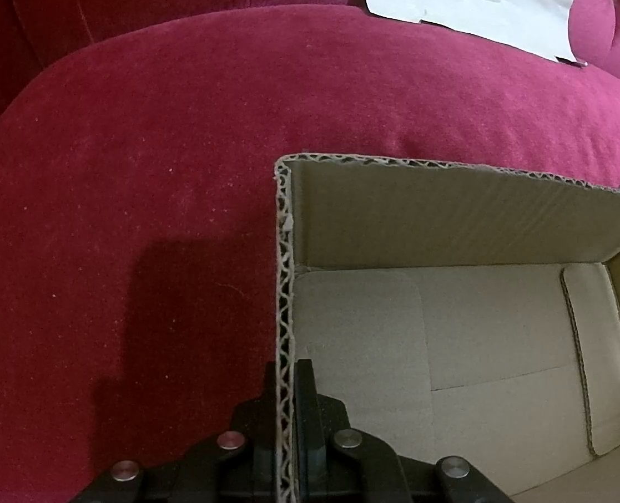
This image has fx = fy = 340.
Camera distance of the surface at (369, 108)? (Unit: metres)
0.200 metres
Does the surface at (484, 312) appear closer to the camera than the surface at (324, 66) in this picture? Write 1 for yes and 0 for no.
1
From the camera, how far is the surface at (221, 84)? (Unit: metres)
0.208 metres
How far is the surface at (21, 97) beyond the surface at (230, 344) as seen from the camera? (Unit: metres)
0.093 metres
